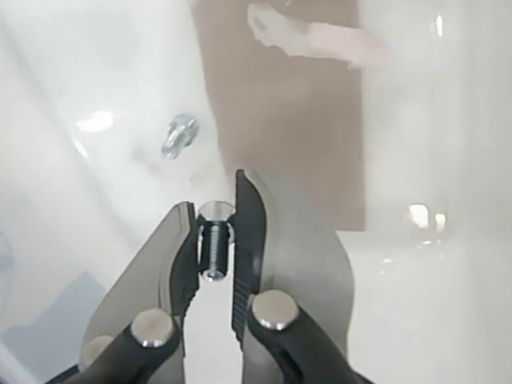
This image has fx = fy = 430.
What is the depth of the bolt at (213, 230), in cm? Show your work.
Real size: about 2.2 cm
Opposite edges: (210, 280), (216, 201)
Size in pixels = sqrt((216 - 210)^2 + (280 - 201)^2) = 79 px
Depth = focal length * real size / size in pixels = 430 * 2.2 / 79 = 12.0 cm
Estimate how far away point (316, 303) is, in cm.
9.5
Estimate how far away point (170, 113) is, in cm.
18.7
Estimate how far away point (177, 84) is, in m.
0.18
